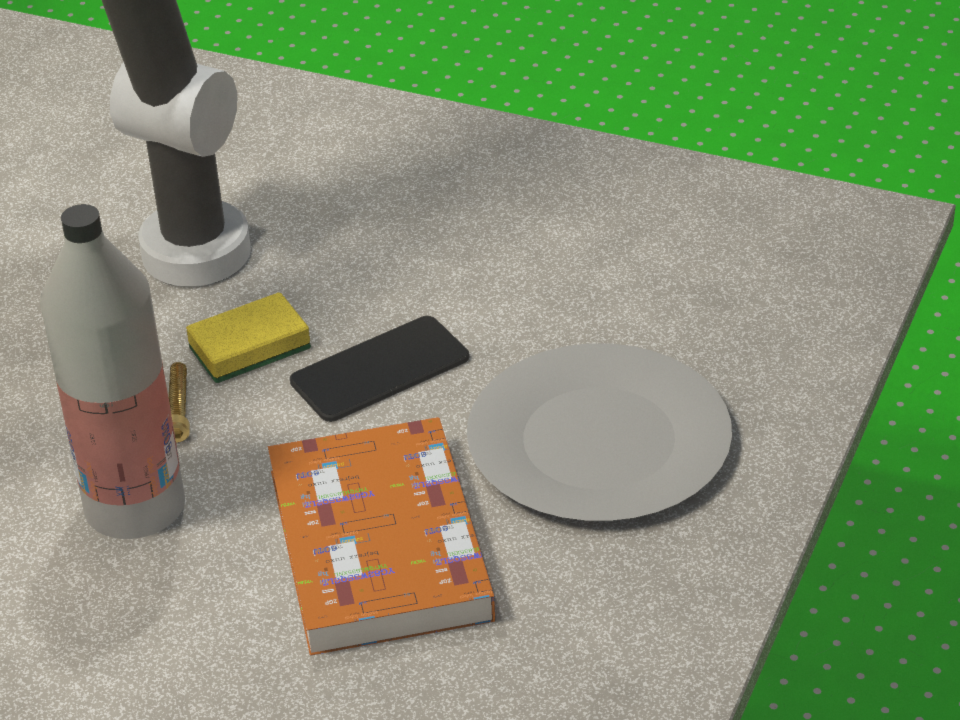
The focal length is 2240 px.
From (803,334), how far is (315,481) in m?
0.492

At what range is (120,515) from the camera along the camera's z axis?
6.217ft

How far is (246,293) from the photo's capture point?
2.166 meters

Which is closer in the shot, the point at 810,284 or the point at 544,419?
the point at 544,419

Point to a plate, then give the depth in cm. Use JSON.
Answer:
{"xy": [599, 431], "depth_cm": 198.9}

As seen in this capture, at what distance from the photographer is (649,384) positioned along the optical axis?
2.028m

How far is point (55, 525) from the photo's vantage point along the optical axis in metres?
1.929

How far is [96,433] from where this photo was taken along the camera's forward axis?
6.022 ft

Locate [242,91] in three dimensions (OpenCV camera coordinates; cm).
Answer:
(-25.9, -29.2, 243.8)

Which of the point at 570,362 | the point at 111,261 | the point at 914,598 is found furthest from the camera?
the point at 914,598

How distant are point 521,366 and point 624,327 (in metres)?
0.121

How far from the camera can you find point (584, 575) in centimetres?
186.0

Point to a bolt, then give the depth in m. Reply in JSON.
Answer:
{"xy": [178, 400], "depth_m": 2.020}

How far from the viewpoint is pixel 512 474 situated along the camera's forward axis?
194.0 centimetres

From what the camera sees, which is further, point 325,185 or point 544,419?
point 325,185

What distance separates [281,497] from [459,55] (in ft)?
6.350

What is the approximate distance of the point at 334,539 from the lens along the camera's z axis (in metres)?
1.860

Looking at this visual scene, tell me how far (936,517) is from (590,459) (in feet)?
3.355

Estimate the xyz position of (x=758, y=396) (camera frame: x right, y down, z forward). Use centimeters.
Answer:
(25.2, 3.3, 202.3)
